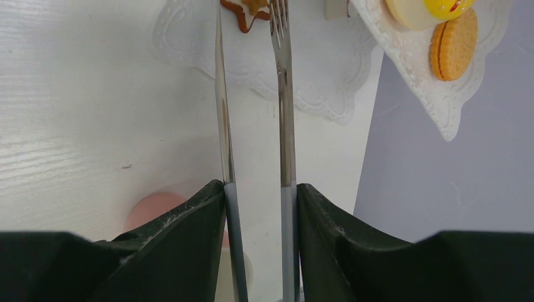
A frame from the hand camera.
**What's the approach-axis offset to the white doily plate near <444, 95> from the fingertips?**
8.1 centimeters

**side-to-side offset of the white doily plate near <444, 95> from fingertips**
13.8 centimeters to the right

